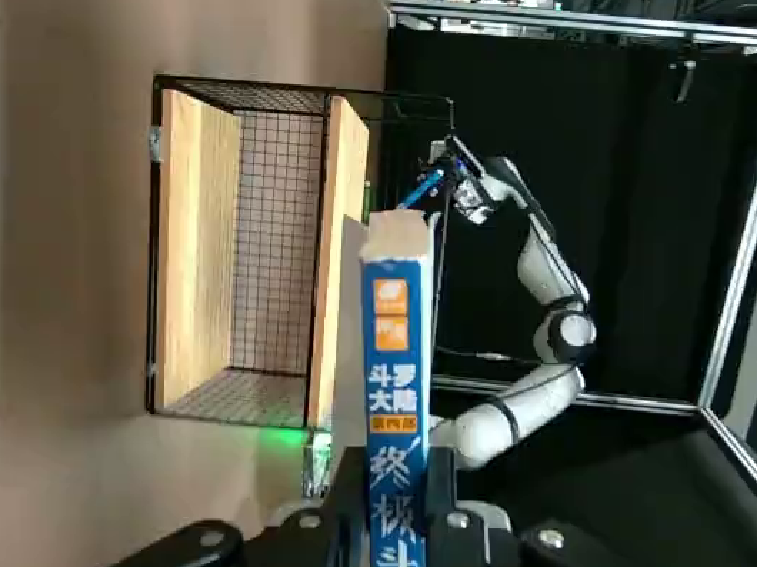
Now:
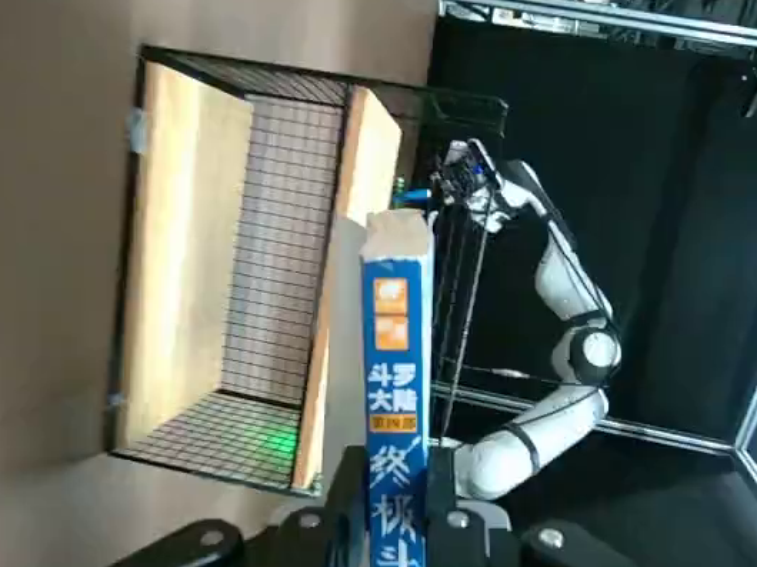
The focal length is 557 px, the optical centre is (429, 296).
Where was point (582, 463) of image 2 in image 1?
[560, 434]
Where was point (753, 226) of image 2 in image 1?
[696, 201]
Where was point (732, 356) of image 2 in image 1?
[688, 322]
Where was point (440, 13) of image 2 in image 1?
[391, 25]
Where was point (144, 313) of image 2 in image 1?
[171, 295]
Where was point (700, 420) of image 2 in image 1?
[665, 385]
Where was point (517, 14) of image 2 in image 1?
[466, 22]
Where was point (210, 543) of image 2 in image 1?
on the gripper
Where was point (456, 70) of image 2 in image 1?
[411, 77]
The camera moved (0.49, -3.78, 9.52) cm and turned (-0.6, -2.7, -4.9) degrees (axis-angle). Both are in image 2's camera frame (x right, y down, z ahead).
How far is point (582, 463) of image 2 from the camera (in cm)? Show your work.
In image 1: (560, 434)
Lens distortion: small
Without the rotation = (560, 434) rotated by (0.6, 2.7, 4.9) degrees = (575, 441)
Shift in y = 441 − 463 = -22 px
Pixels from centre = 441 − 296 = 145 px
Depth = (focal length × move down − pixels from centre × move ahead) ÷ shift = (557 × (-3.78) − 145 × 9.52) ÷ (-22) = (-2105.46 − 1380.4) ÷ (-22) = -3485.86 ÷ (-22) = 158.4 cm
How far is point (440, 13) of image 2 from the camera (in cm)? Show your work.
In image 1: (391, 25)
Lens distortion: small
Without the rotation = (391, 25) rotated by (0.6, 2.7, 4.9) degrees = (441, 17)
Shift in y = 17 − 13 = 4 px, too small to triangulate
Estimated depth ≈ 153.3 cm
